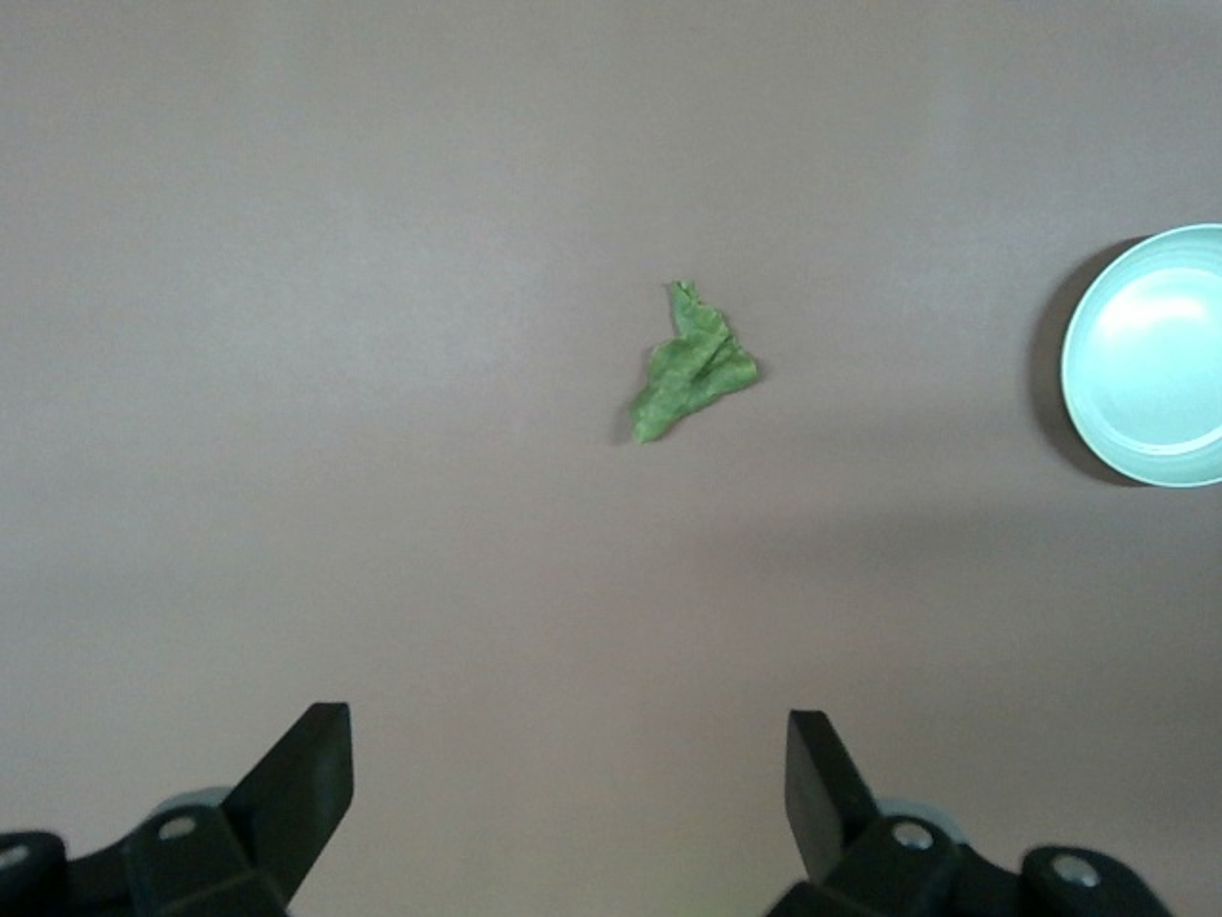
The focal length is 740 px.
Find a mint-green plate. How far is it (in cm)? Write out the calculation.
Pixel: (1142, 339)
Edge pixels: (1141, 243), (1141, 480)
Span in pixels = 480 - 243 = 237 px
Actual span ≈ 18.2 cm
Distance from the camera = focal length · actual span / span in pixels = 740 · 18.2 / 237 = 56.8 cm
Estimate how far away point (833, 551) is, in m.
0.614
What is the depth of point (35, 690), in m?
0.648
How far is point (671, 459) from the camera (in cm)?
60.6
